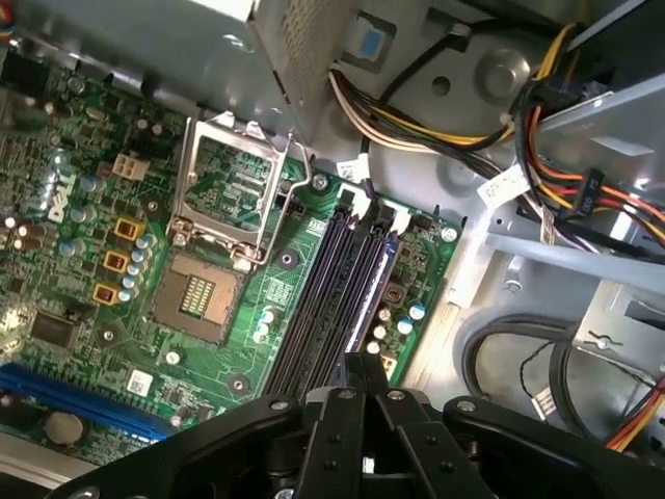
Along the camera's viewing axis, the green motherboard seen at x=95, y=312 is 21.9 centimeters out.
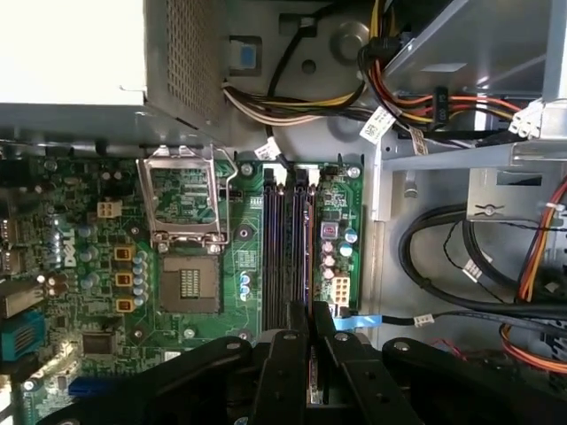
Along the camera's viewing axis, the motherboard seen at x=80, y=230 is 23.2 centimeters out.
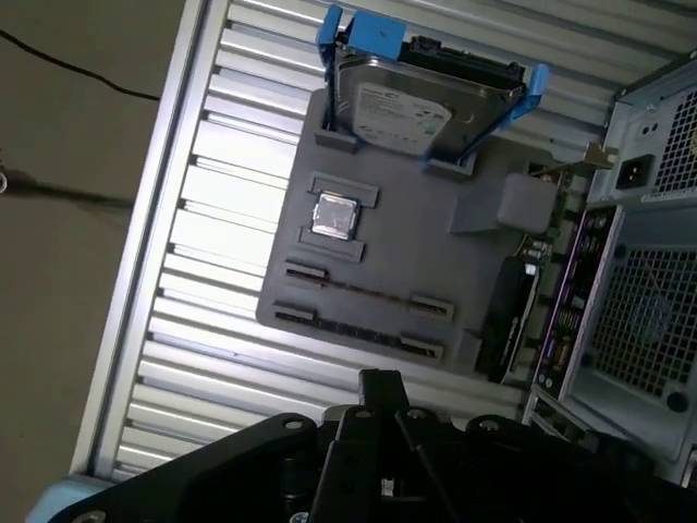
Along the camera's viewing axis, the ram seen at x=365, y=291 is 36.7 centimeters out.
